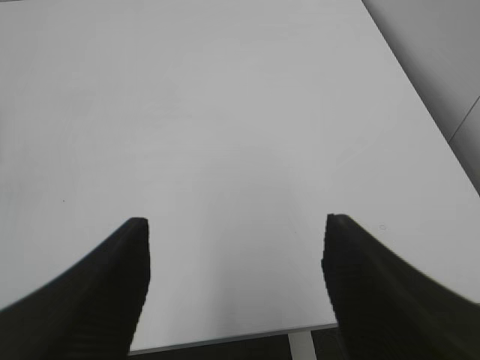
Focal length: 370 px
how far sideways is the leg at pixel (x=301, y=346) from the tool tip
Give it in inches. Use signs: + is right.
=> 2.4
